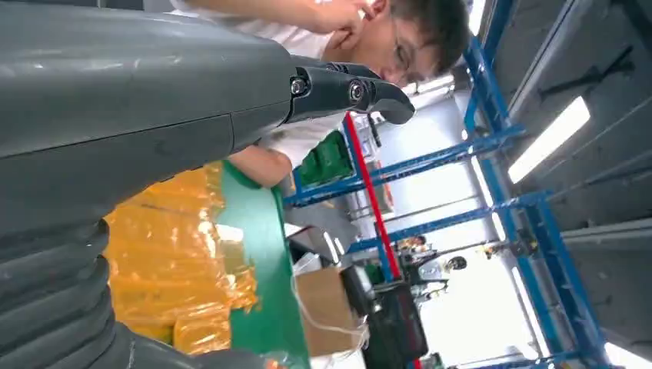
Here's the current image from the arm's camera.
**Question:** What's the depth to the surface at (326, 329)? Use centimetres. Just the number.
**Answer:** 75.2

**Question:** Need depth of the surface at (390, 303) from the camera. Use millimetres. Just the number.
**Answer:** 1458

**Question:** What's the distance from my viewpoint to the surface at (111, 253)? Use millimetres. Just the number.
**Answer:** 367

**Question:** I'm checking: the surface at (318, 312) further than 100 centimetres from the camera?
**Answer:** no

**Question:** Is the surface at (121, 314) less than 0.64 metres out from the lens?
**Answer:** yes

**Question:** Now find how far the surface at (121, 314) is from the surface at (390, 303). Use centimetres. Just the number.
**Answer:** 126.3

